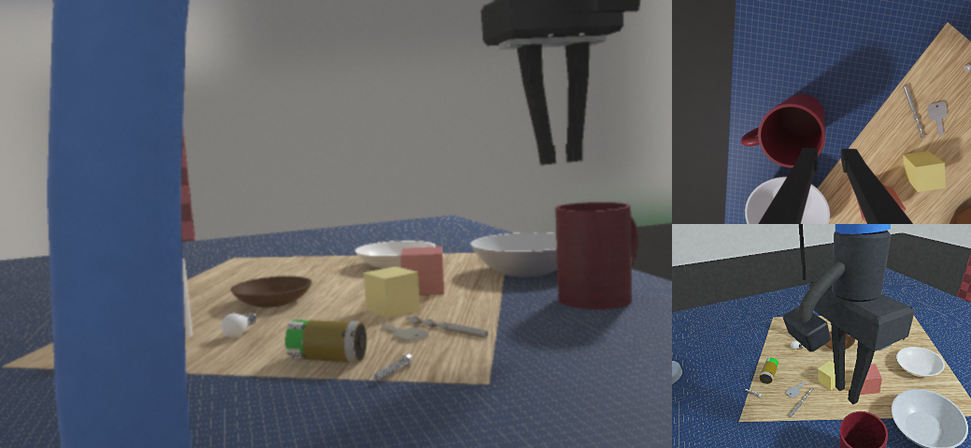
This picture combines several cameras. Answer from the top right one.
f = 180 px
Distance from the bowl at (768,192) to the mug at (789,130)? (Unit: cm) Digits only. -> 11.5
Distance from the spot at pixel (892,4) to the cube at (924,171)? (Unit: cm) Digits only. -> 24.0
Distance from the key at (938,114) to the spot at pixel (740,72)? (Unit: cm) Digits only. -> 30.8
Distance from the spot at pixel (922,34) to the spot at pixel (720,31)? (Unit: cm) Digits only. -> 111.2
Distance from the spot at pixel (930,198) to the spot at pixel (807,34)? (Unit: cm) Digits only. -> 34.0
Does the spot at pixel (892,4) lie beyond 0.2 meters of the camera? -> Yes
